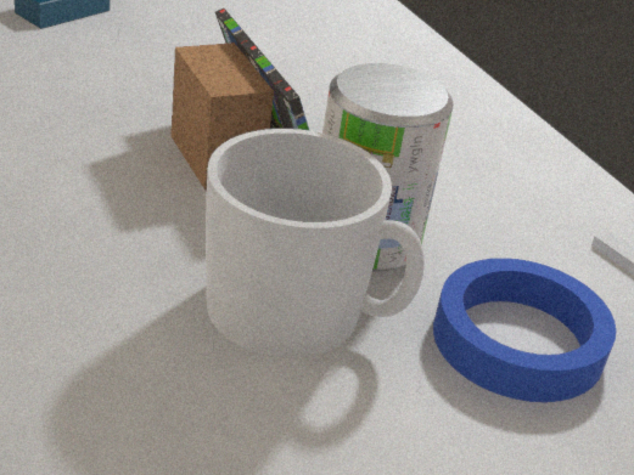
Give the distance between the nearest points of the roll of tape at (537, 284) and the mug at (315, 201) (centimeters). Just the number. 2
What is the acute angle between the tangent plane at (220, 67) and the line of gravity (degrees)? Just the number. 90
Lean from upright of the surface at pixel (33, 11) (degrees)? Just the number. 0
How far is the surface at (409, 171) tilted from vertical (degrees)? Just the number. 0
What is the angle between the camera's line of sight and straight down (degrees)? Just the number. 55
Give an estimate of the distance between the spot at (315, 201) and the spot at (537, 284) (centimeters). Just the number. 14
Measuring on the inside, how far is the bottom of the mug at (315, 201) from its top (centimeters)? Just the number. 8
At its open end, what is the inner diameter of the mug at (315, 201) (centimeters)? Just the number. 9
